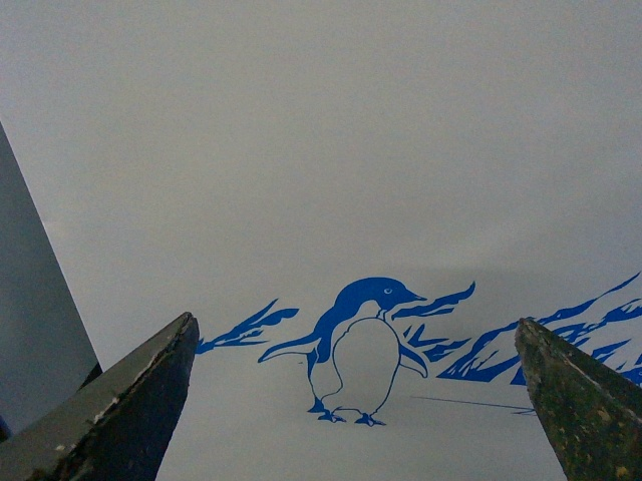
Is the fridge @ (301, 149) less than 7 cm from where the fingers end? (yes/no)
no
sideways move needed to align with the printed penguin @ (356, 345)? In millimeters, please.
right by 13 mm
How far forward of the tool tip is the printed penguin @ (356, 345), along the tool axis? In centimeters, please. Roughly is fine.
10 cm
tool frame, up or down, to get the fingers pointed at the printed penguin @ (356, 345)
down
